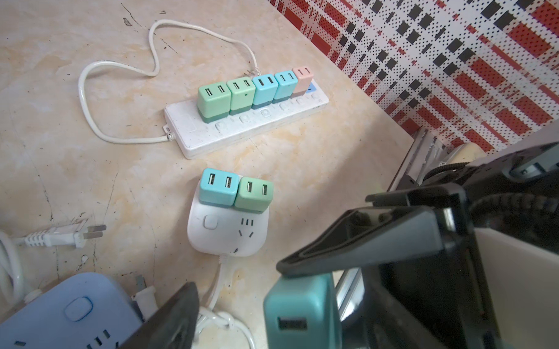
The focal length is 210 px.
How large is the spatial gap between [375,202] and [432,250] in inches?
2.31

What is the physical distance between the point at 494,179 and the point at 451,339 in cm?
14.7

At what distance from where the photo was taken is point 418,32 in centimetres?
47.4

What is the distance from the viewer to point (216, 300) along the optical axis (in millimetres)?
231

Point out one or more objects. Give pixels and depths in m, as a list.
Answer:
- teal plug (301,320): 0.086 m
- pale blue socket block (60,320): 0.180 m
- small white socket block (227,230): 0.257 m
- long power strip (246,133): 0.342 m

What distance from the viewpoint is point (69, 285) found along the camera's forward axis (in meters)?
0.19

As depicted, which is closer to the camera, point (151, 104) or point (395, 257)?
point (395, 257)

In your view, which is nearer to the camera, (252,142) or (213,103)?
(213,103)

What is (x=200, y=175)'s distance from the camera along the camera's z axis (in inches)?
12.12

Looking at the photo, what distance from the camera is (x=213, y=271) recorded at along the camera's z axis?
0.26 metres

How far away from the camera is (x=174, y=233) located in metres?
0.26

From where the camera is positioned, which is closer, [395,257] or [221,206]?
[395,257]

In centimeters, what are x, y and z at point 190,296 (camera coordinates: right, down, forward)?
(-3.7, 4.8, 8.7)

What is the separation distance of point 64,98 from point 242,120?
0.797 feet

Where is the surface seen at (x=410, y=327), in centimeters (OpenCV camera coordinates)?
(4.2, 4.6, 6.6)

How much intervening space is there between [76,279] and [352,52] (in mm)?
690

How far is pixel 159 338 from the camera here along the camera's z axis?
0.07 meters

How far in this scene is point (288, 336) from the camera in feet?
0.28
